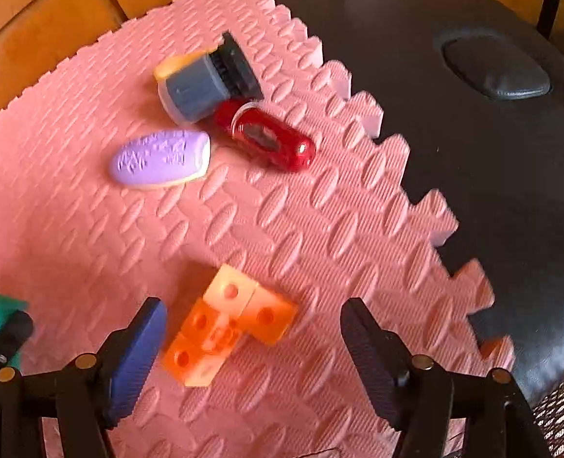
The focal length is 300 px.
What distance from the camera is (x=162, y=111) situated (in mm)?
227

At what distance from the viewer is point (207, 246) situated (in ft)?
0.552

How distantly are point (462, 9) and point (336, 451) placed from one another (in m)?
0.508

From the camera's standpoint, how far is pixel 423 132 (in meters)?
0.208

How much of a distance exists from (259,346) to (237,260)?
4.8 centimetres

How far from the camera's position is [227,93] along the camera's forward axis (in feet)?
0.594

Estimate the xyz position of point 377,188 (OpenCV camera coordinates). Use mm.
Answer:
(55, -23, 166)

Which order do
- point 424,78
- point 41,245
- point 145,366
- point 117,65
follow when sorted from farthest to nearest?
point 117,65, point 424,78, point 41,245, point 145,366

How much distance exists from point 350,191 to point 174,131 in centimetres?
11.7

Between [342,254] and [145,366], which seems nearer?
[145,366]

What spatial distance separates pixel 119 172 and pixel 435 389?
200 millimetres

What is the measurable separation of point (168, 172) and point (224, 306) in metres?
0.089

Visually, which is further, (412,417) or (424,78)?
(424,78)

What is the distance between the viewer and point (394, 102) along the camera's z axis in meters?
0.223

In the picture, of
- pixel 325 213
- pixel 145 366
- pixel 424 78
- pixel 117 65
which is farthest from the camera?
pixel 117 65

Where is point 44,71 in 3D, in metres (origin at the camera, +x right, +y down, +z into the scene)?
(-0.413, -0.280, 0.348)

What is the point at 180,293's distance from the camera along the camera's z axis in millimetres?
159

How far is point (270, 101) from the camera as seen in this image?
20.9cm

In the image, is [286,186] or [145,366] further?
[286,186]

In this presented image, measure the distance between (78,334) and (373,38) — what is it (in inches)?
14.86

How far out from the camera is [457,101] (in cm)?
22.1

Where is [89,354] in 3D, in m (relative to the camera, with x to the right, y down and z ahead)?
(-0.056, 0.039, 0.070)

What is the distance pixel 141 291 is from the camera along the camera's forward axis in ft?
0.535
